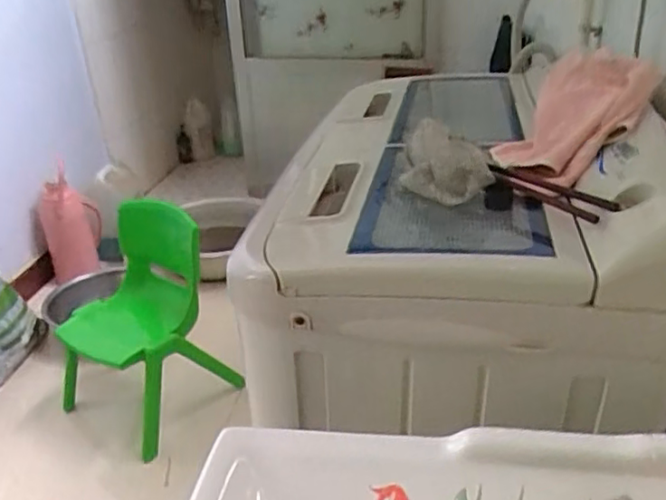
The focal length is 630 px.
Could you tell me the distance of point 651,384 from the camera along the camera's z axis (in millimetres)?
546

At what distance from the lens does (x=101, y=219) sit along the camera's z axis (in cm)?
253.9

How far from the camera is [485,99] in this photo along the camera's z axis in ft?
3.876

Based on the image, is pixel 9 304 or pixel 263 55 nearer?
pixel 9 304

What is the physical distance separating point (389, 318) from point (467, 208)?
161mm

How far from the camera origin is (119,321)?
1722mm

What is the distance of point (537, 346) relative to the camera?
1.801ft

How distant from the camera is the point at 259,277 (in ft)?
1.956

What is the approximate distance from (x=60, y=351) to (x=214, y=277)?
582 millimetres

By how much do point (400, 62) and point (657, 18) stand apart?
1313 mm

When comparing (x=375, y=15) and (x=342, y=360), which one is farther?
(x=375, y=15)

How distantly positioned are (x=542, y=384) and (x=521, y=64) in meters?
0.775

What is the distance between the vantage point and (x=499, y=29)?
2.355 m

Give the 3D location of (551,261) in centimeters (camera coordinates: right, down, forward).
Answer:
(18.7, 1.0, 52.7)

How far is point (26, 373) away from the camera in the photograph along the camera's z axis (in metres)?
1.987

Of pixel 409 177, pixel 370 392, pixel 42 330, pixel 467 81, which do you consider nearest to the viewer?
pixel 370 392

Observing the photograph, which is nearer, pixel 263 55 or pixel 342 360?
pixel 342 360

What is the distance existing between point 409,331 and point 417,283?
4.9 centimetres

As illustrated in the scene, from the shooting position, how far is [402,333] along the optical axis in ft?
1.866

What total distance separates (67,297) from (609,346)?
215.3cm

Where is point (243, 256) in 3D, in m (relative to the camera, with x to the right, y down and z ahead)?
(-0.088, 0.007, 0.628)

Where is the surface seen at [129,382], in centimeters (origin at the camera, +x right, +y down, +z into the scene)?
(-60.7, 39.7, 191.1)

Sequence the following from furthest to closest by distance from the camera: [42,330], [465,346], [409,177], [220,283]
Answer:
[220,283]
[42,330]
[409,177]
[465,346]
